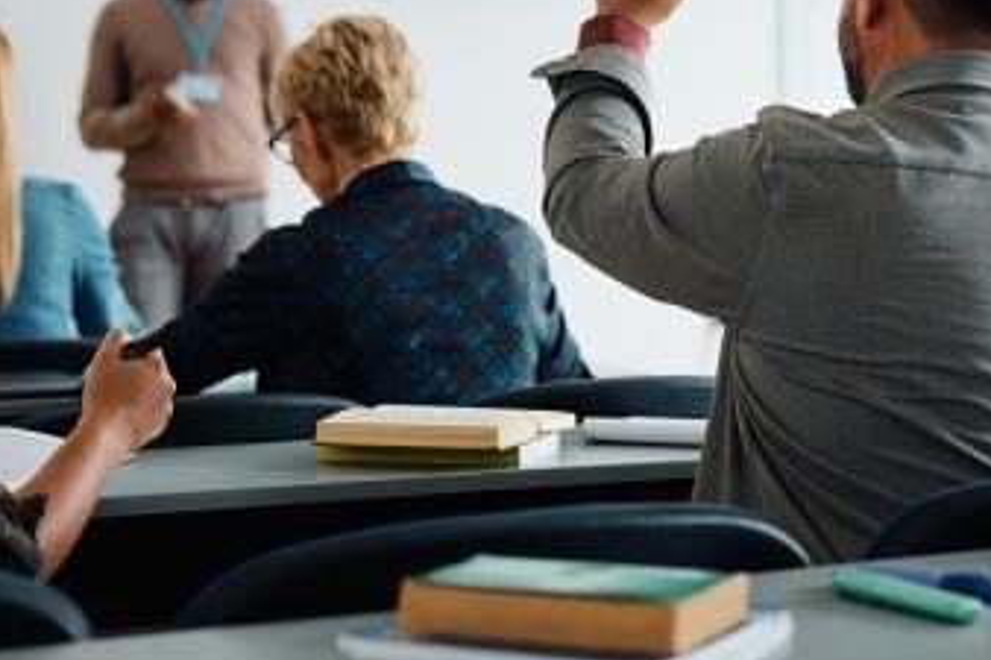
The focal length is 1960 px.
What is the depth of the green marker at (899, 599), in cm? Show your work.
Edge pixels: (832, 576), (983, 615)
Actual size parallel to the image plane ≈ 10.5 cm
Size in the image = √((983 - 832)² + (615 - 576)²) = 156 px
Distance from the camera = focal length · actual size / size in the image = 1960 · 10.5 / 156 = 131.9 cm
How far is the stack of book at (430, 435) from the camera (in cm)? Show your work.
Edge pixels: (314, 431), (572, 429)
Actual size parallel to the image plane ≈ 29.3 cm
Size in the image = √((572 - 314)² + (431 - 429)²) = 258 px
Distance from the camera = focal length · actual size / size in the image = 1960 · 29.3 / 258 = 222.6 cm
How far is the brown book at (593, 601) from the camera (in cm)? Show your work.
Edge pixels: (397, 594), (745, 619)
Actual size parallel to the image plane ≈ 20.6 cm
Size in the image = √((745 - 397)² + (619 - 594)²) = 349 px
Distance from the camera = focal length · actual size / size in the image = 1960 · 20.6 / 349 = 115.7 cm
